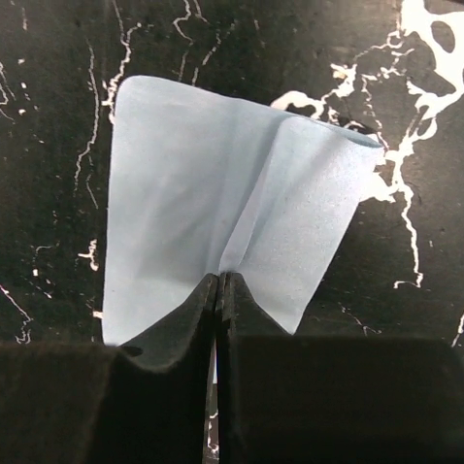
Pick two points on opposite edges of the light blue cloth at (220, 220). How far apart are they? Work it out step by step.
Real span ≈ 9.0 cm
Opposite edges: (109, 208), (343, 234)
Span in the image = √((343 − 109)² + (234 − 208)²) = 235 px
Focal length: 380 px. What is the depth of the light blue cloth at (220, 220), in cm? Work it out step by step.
Distance from the camera = focal length × real span ÷ span in the image = 380 × 9.0 ÷ 235 = 14.6 cm
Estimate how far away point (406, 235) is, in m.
0.14
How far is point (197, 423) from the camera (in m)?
0.06
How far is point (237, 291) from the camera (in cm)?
11.8
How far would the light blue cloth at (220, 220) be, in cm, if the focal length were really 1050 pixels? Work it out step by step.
Distance from the camera = focal length × real span ÷ span in the image = 1050 × 9.0 ÷ 235 = 40.2 cm
